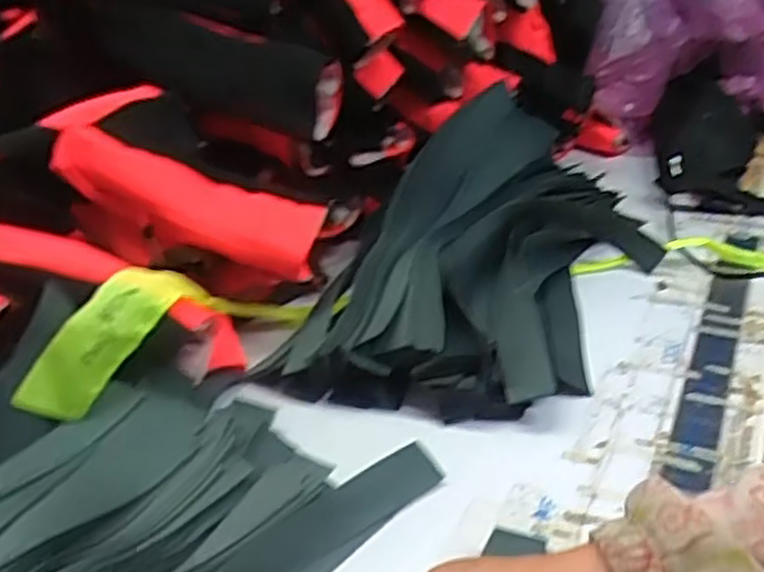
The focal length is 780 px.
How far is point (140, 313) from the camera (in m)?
0.665
